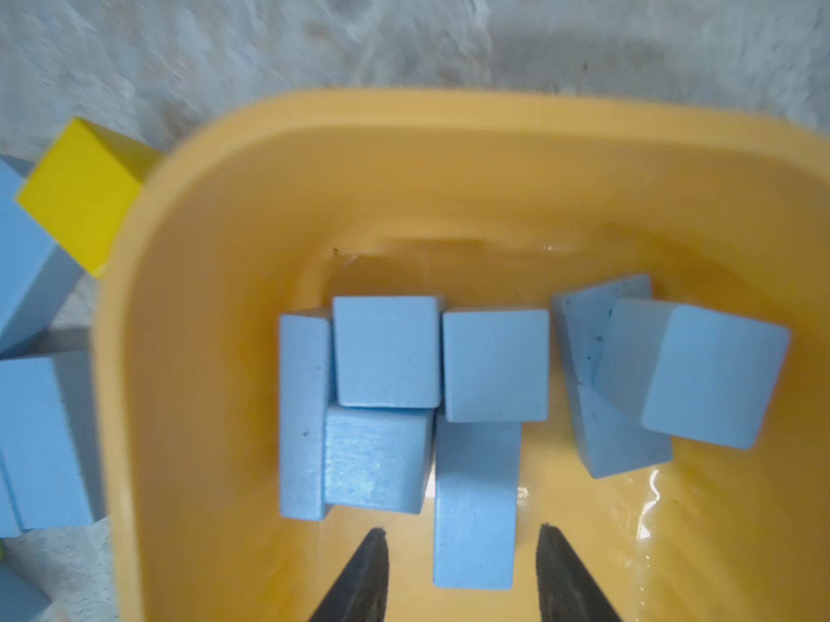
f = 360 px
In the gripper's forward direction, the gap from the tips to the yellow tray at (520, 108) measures 1 centimetre.
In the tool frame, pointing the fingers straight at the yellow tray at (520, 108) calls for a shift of 9 mm to the right and 93 mm up.
